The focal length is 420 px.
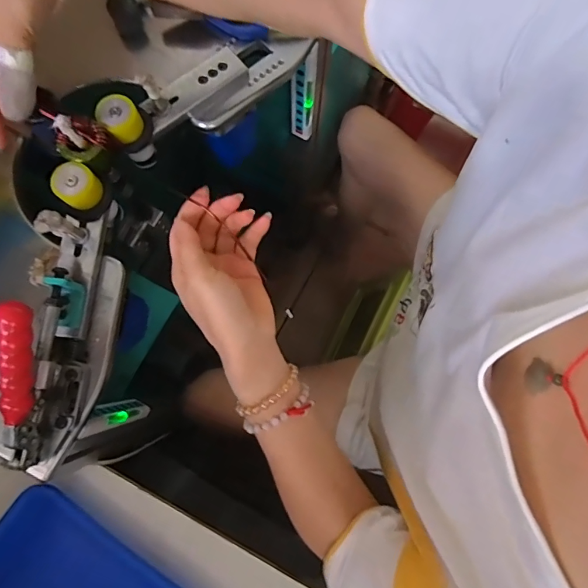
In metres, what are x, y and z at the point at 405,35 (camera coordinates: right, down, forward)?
(0.071, -0.166, 0.271)

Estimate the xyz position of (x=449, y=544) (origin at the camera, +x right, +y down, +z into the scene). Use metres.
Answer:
(0.099, 0.159, 0.268)

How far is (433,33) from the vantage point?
0.259 metres

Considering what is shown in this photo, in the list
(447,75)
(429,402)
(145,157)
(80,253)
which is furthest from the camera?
(145,157)

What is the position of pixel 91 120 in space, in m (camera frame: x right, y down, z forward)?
(-0.178, -0.152, 0.371)

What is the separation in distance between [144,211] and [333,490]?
0.410 metres

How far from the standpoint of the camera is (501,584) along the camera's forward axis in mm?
222

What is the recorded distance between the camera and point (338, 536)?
35.2 centimetres

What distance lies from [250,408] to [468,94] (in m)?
0.274

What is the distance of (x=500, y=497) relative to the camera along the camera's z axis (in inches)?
9.41

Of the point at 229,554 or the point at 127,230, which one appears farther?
the point at 127,230

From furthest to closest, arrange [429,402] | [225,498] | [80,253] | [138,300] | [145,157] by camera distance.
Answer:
[225,498] > [138,300] > [145,157] > [80,253] > [429,402]

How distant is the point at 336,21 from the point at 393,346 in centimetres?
37.7

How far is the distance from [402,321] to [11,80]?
1.579 ft

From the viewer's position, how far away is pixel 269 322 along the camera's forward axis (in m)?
0.343

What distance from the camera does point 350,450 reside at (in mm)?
613

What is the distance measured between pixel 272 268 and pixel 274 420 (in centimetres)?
87.7

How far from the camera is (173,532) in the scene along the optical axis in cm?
45.7

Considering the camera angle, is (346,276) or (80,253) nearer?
(80,253)

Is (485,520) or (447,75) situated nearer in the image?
(485,520)

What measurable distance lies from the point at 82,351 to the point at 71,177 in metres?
0.152

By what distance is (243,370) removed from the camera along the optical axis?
33.3 centimetres

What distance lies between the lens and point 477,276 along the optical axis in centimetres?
31.7
